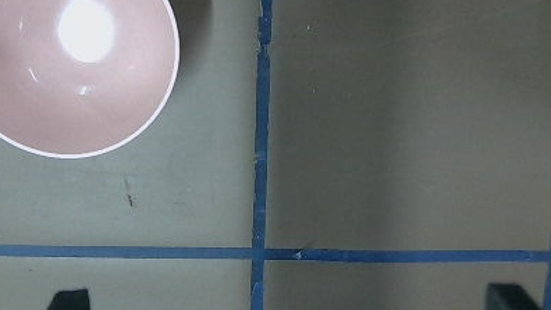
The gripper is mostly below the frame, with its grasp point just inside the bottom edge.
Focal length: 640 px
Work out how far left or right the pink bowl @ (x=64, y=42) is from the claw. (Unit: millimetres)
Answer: 138 mm left
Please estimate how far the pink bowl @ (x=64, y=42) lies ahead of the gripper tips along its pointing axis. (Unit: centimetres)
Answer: 32.5 cm
